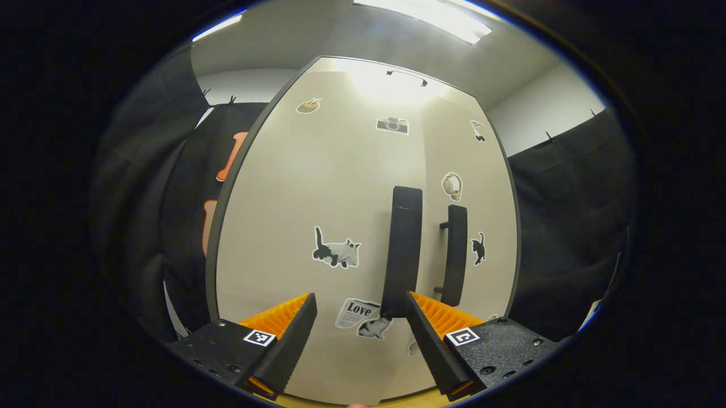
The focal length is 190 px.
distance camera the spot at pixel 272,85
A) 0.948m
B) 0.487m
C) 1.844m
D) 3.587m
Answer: A
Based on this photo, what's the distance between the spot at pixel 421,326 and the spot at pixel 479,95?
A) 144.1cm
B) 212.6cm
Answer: B
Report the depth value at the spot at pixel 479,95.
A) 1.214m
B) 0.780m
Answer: A
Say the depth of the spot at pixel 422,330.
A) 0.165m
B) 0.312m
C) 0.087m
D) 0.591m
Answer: C
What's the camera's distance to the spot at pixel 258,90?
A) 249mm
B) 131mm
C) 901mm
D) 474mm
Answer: C
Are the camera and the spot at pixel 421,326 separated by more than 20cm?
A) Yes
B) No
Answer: B
